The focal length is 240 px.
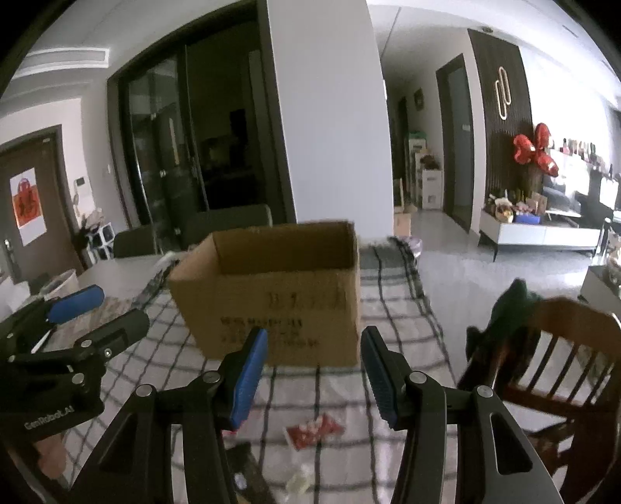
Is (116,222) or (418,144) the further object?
(418,144)

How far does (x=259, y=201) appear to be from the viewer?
64.54 inches

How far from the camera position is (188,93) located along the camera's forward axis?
3.925 feet

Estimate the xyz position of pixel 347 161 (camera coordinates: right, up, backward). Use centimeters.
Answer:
(18.8, 59.4, -124.8)

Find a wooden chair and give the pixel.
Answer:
(559, 349)

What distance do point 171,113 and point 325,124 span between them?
1.18 m

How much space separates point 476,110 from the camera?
1567 mm

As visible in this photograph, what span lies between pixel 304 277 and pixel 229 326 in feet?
0.41

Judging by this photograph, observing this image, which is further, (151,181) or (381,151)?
(151,181)

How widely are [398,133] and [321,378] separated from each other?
439.0cm

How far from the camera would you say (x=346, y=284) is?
0.23 m

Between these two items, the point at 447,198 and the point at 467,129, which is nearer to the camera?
the point at 467,129

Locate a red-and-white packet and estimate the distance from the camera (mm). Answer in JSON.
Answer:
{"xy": [314, 430], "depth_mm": 205}

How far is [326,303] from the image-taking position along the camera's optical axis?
239mm

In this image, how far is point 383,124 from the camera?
1.11m

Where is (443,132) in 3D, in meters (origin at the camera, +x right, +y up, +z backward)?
(1.751, 1.841, -2.538)

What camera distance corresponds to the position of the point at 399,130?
355.0cm

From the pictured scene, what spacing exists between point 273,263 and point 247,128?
1.43 meters

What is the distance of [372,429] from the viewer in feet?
0.69
